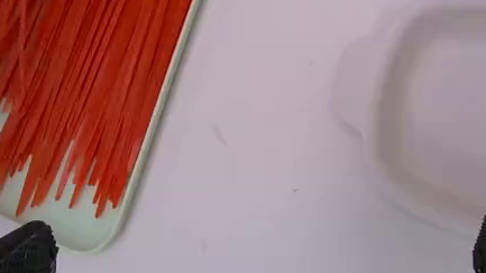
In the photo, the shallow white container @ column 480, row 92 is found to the right of the gripper.
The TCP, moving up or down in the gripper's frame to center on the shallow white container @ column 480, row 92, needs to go 0.062 metres down.
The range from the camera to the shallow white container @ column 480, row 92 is 0.294 metres.
